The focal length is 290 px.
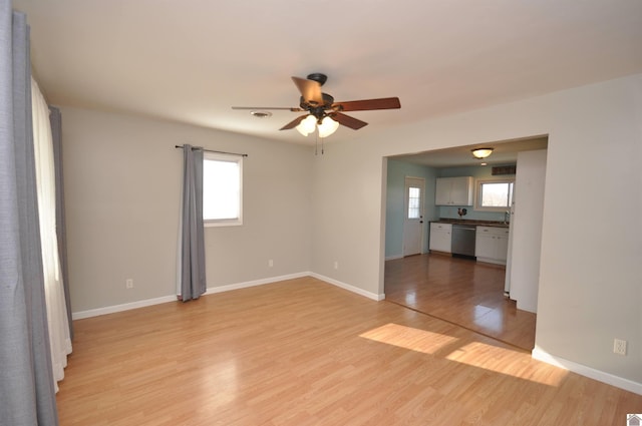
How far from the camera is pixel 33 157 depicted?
1417 millimetres

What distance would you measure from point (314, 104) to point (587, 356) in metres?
3.16

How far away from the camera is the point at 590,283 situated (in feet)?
8.18

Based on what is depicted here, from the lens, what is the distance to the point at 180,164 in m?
4.14

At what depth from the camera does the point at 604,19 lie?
1601 millimetres

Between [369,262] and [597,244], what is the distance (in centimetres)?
265

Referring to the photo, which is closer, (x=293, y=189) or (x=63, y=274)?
(x=63, y=274)

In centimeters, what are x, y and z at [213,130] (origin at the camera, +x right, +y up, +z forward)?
(-163, 125, 439)

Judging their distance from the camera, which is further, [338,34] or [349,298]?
[349,298]

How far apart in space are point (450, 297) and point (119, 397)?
4221 mm

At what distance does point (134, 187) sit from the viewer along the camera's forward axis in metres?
3.82

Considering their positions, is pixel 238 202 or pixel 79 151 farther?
pixel 238 202

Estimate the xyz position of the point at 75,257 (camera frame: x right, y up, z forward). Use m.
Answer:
(-2.94, -0.53, 3.48)

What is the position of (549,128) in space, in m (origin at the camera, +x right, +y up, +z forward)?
(2.12, 0.78, 2.69)

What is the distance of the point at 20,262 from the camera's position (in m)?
1.16

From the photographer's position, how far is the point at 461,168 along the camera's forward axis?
7.96 m

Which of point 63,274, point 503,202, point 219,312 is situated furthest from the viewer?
point 503,202

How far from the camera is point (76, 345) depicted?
2904 mm

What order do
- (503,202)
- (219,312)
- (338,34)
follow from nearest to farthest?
(338,34)
(219,312)
(503,202)

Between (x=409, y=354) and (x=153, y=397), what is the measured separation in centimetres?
222

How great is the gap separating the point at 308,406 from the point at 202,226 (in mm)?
2949

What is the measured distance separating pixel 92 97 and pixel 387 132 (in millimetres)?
3544

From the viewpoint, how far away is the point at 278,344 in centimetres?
300
